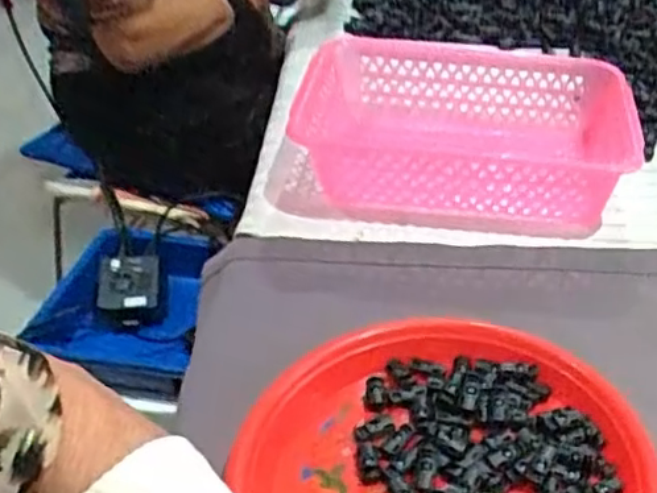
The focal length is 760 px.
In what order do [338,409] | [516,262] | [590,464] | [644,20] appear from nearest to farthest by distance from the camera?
[590,464]
[338,409]
[516,262]
[644,20]

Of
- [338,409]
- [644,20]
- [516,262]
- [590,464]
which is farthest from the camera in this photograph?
[644,20]

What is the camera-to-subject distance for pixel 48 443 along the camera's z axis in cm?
30.3

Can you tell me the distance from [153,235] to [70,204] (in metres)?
0.146

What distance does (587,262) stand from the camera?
637 millimetres

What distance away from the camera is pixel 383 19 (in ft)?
3.556

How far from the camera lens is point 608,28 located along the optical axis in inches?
38.08

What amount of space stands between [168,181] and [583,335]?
764mm

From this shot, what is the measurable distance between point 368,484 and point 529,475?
0.102 meters

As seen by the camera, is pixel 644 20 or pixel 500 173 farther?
pixel 644 20

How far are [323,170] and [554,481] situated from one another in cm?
36.5

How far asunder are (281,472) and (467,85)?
1.627 ft

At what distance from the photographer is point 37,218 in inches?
84.82

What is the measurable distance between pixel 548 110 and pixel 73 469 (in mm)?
653

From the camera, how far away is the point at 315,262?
653 mm

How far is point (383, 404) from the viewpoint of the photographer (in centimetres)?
51.6

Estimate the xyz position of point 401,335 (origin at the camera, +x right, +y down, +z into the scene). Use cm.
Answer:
(5.4, 6.5, 54.9)

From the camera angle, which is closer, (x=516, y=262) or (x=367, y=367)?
(x=367, y=367)

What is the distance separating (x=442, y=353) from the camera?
0.543 meters

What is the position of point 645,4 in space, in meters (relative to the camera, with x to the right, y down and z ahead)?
(0.415, -0.315, 0.981)

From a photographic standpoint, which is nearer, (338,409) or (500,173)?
(338,409)

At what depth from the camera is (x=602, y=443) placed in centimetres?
46.9

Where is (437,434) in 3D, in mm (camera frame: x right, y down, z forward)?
(71, 123, 482)
